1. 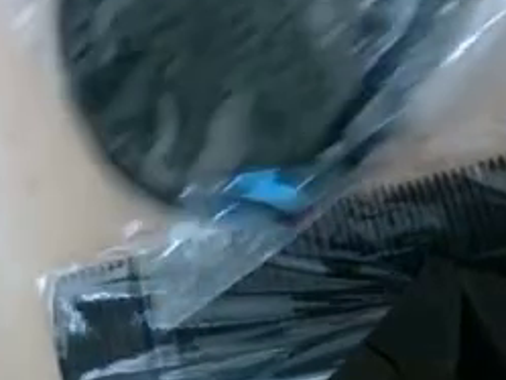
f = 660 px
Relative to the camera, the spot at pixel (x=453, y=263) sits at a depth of 10.3 cm.
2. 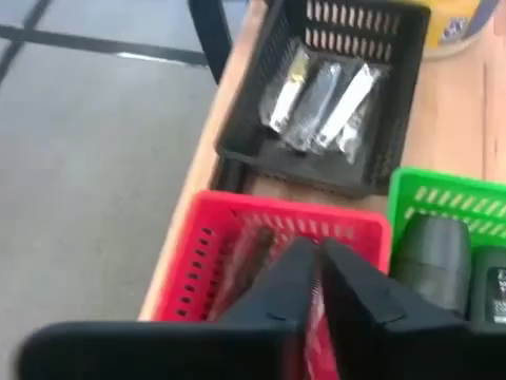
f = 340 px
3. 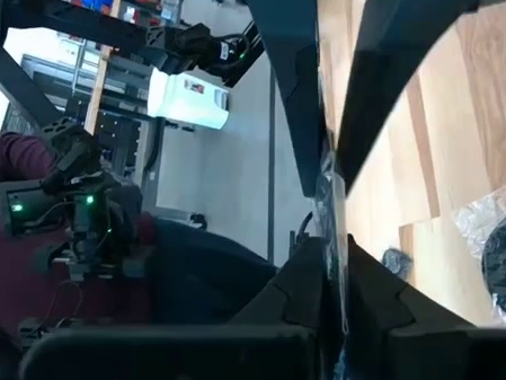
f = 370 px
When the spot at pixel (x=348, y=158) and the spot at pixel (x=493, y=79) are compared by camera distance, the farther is the spot at pixel (x=493, y=79).
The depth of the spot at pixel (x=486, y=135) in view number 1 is 9.7 cm.
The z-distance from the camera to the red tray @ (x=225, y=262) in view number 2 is 21.8 cm.
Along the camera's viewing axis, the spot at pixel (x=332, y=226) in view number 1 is 10.7 cm out.
